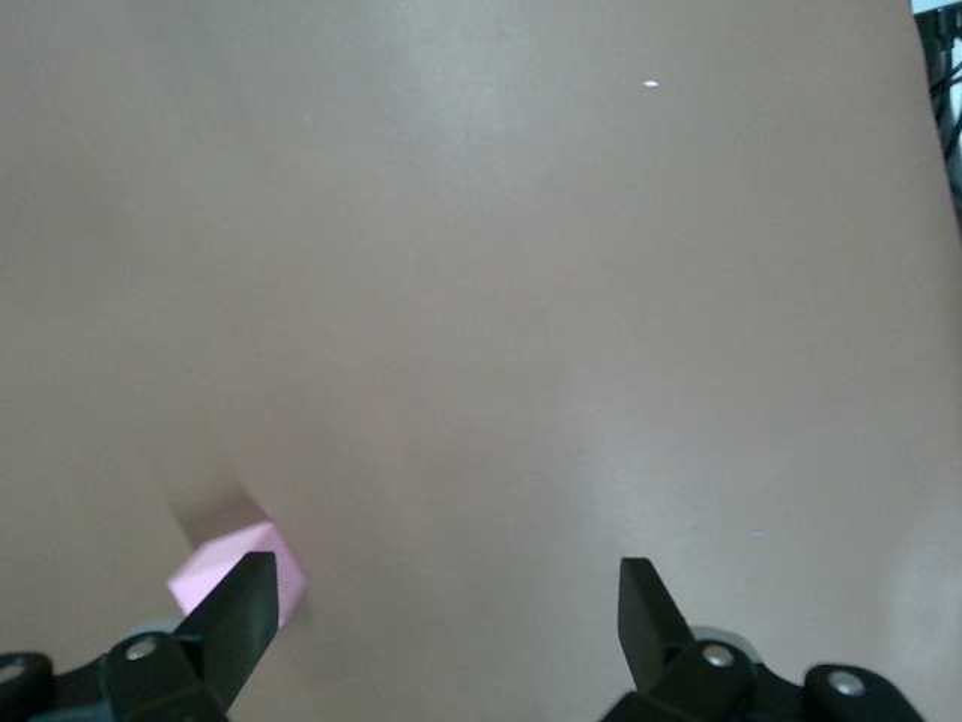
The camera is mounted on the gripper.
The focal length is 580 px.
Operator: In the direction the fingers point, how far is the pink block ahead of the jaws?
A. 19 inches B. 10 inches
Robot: B
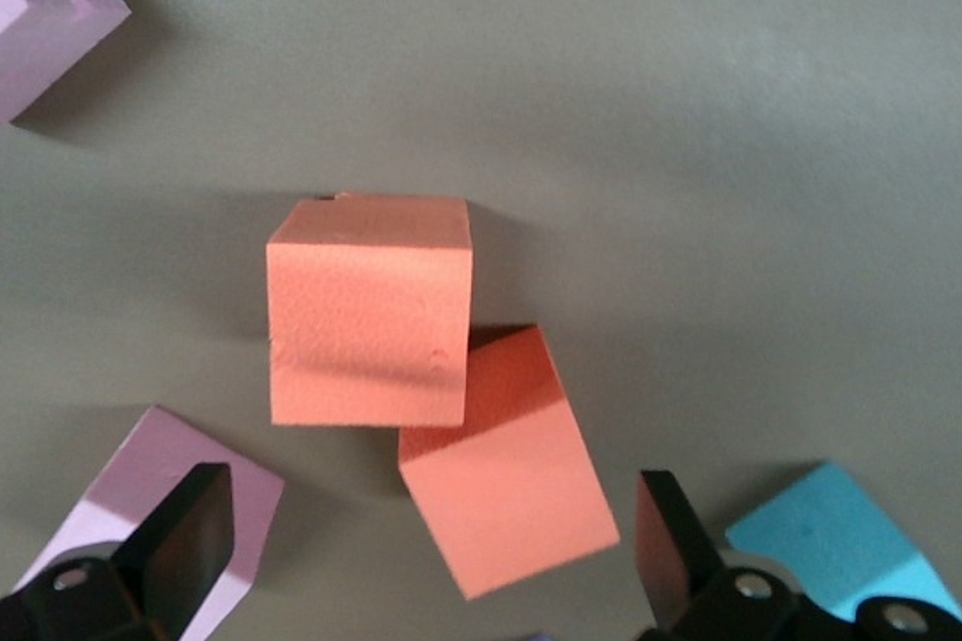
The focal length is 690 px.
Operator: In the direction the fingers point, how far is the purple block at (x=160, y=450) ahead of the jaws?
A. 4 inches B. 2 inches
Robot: A
